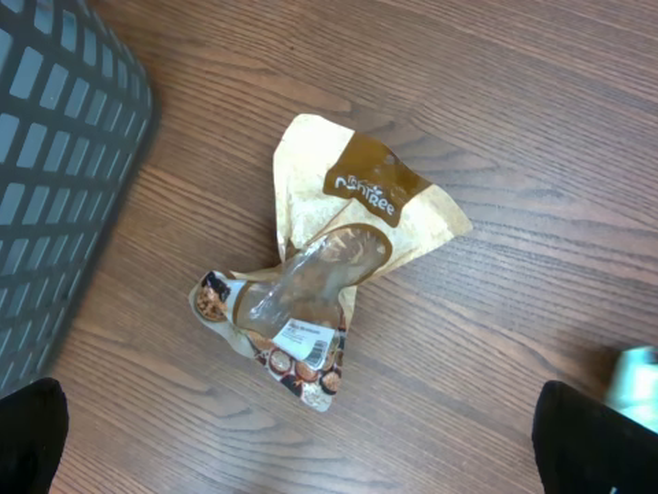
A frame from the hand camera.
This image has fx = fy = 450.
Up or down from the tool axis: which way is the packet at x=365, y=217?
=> down
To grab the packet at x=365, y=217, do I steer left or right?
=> right
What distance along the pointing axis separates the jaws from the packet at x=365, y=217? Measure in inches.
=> 9.2 in
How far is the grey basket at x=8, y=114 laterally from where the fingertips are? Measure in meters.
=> left 0.154 m
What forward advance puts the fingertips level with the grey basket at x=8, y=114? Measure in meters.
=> 0.174 m
